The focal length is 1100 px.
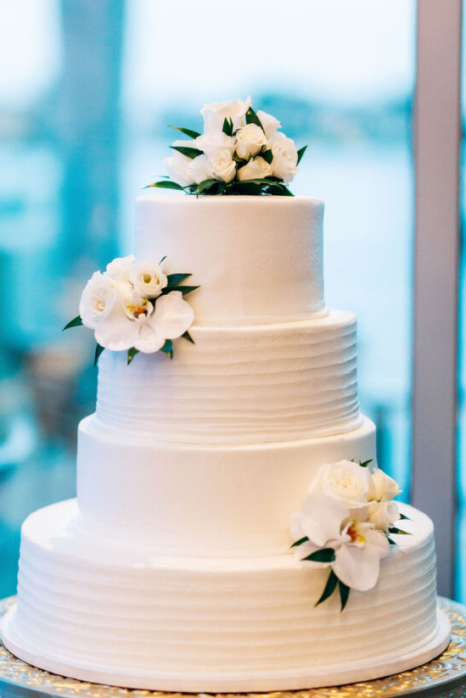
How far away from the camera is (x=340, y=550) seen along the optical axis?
89.1 inches

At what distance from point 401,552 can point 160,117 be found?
2355 millimetres

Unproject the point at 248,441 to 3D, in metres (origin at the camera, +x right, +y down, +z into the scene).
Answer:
(0.03, 0.20, 2.34)

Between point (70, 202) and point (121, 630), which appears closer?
point (121, 630)

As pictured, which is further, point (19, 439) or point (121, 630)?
point (19, 439)

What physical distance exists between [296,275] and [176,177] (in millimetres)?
356

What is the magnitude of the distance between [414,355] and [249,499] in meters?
2.05

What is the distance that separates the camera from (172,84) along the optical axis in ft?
13.9

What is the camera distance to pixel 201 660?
223 cm

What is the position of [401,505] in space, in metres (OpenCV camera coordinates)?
(0.44, 0.41, 2.88)

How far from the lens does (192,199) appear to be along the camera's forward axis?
7.94ft

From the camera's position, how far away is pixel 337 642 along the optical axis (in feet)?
7.53

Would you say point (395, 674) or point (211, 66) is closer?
point (395, 674)

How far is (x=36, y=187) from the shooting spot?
13.9 ft

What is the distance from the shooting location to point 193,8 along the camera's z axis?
4.22 metres

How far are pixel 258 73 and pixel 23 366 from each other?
1.46m

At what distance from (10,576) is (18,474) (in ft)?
1.40

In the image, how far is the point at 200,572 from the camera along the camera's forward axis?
7.30 feet

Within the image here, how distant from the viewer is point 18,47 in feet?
13.8

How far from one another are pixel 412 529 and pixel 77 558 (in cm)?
81

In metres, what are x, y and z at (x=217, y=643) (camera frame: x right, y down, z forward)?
(-0.03, 0.60, 2.23)
